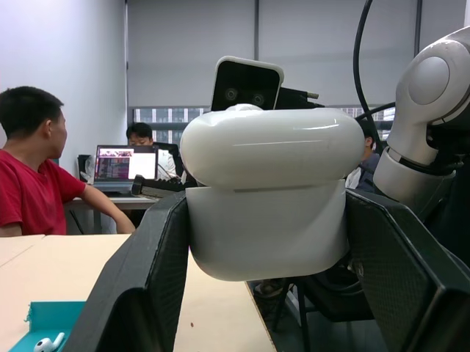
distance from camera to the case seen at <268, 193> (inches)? 3 inches
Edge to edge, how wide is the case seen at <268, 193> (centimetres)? 5 centimetres
